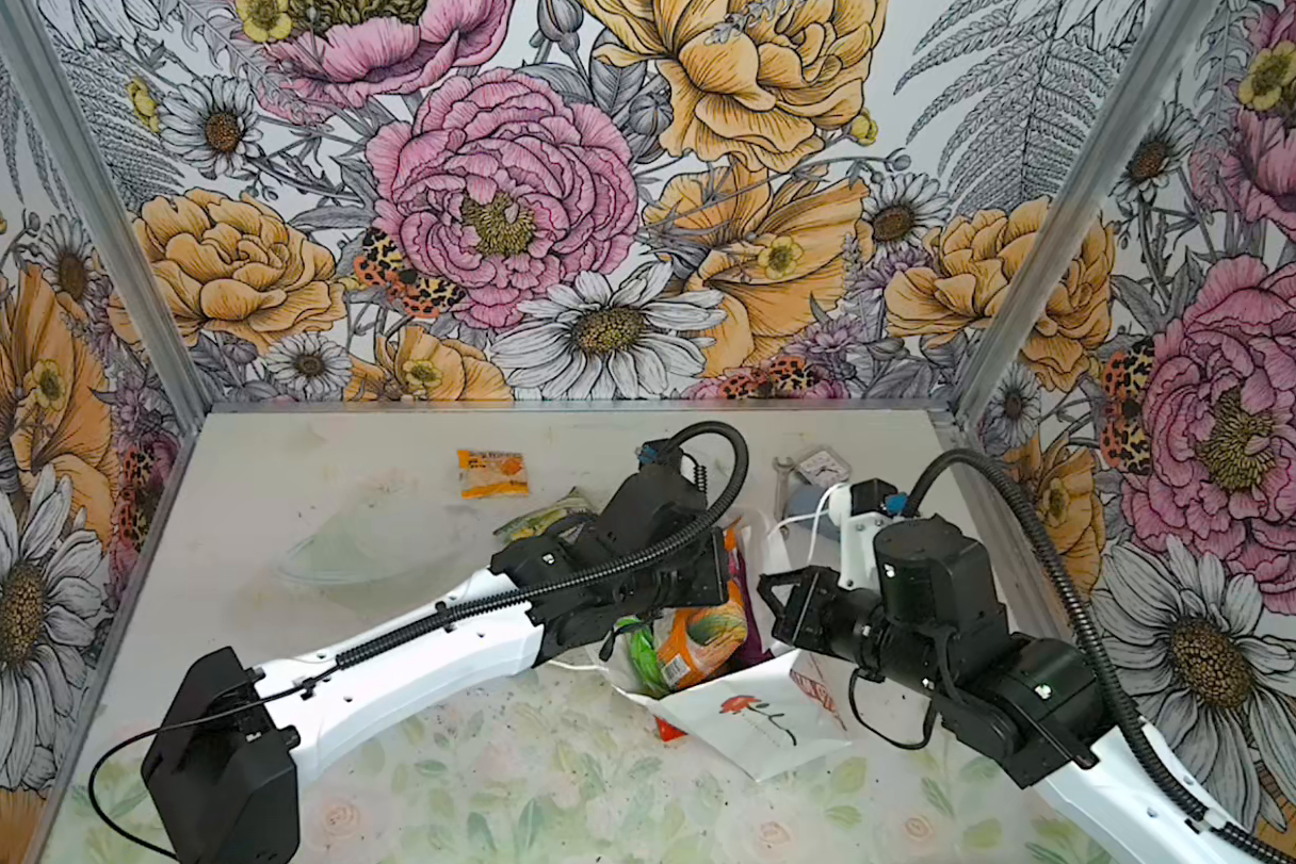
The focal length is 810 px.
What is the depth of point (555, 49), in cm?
87.8
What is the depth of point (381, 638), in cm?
50.4
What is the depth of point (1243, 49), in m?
0.787
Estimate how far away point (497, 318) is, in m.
1.145
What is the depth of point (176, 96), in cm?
90.6
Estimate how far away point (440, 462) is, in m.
1.137
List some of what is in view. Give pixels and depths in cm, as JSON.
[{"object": "small orange cracker packet", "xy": [483, 472], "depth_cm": 112.2}]
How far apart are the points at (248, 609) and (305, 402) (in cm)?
38.2
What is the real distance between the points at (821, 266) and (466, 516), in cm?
58.4
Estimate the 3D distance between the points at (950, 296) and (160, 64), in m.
1.036
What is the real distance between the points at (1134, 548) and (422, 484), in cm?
88.0
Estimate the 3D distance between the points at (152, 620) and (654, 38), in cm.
89.1
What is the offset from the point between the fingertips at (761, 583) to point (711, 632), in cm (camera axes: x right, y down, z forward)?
-4.9, 4.1, -1.8
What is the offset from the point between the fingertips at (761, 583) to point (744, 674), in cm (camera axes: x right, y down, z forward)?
-3.1, 6.8, -6.6
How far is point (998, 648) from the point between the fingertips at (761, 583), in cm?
22.5
